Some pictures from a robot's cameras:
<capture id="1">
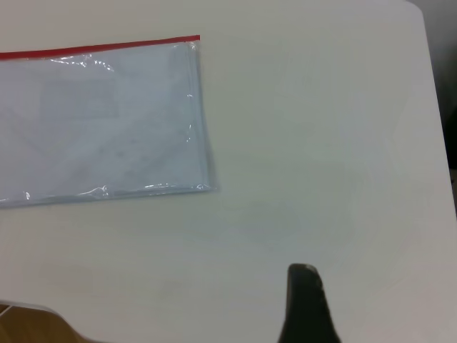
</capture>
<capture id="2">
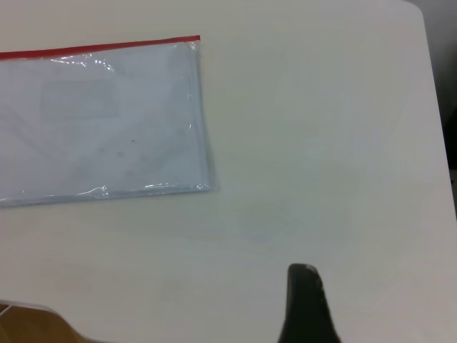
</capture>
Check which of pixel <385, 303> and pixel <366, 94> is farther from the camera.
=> pixel <366, 94>
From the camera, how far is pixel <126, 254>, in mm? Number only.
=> 447
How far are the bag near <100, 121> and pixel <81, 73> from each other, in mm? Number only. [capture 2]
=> 80
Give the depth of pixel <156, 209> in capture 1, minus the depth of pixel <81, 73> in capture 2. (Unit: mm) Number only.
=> -83
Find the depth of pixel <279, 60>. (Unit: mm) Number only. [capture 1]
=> 591
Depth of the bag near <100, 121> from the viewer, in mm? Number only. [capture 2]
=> 524
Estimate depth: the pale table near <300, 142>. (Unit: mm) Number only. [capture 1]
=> 528
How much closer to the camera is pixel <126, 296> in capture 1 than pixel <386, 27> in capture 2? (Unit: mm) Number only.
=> 210
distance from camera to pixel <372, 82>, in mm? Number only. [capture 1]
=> 584
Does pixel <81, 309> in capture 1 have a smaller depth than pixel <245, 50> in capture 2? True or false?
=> true
